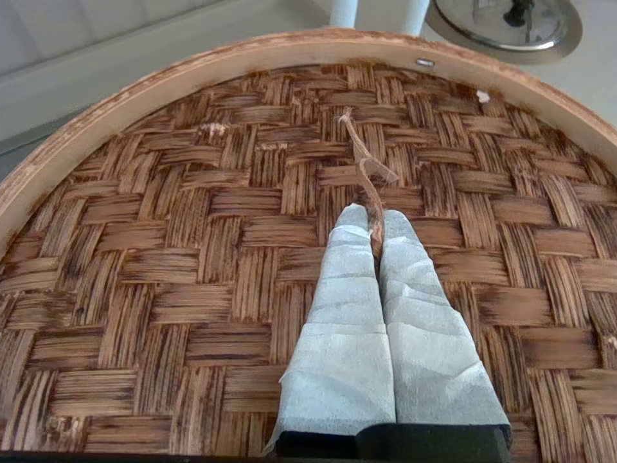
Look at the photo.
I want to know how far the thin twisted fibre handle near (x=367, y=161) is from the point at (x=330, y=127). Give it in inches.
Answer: 1.0 in
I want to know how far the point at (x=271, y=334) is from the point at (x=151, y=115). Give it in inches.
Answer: 4.5 in
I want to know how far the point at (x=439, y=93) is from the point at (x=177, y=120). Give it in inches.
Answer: 4.7 in
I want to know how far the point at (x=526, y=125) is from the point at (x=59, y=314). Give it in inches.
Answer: 7.7 in
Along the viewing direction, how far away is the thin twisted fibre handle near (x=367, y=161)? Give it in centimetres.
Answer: 16.5 cm
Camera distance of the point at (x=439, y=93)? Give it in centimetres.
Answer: 19.4 cm
